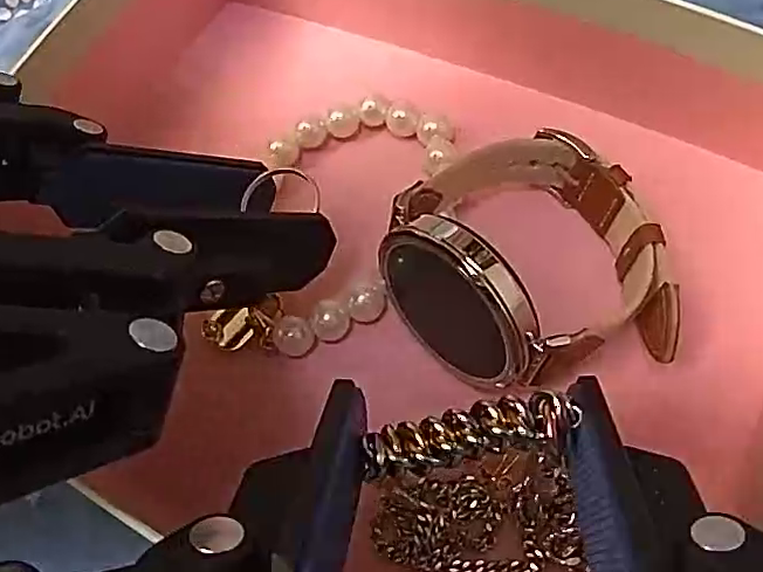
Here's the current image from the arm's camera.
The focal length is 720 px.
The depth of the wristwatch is 0.143 m.
